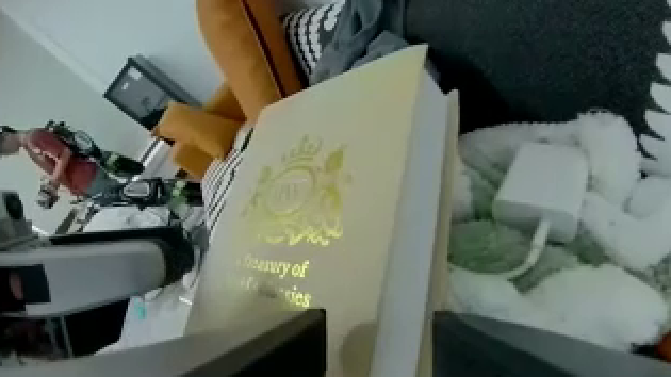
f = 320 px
(1) Find the true width of the small white charger block at 544,184. No need to be exact.
Solution: 46 mm
(2) How far away does the small white charger block at 544,184 sit from the point where this was shot? No need to be exact.
Solution: 178 mm
